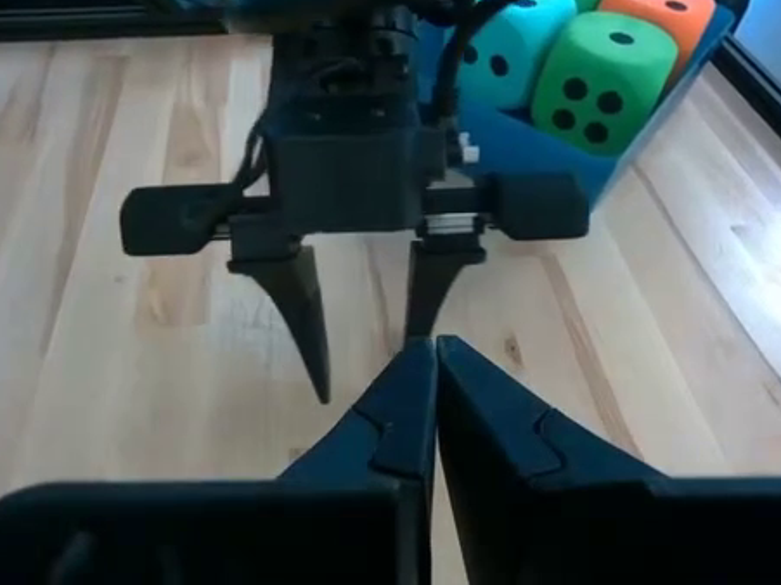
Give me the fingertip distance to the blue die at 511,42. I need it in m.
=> 0.363
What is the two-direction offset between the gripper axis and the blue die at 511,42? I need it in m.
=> right 0.077 / up 0.069
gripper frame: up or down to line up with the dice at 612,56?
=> up
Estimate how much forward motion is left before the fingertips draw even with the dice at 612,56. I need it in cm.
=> 30.4
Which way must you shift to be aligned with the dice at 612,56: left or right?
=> right
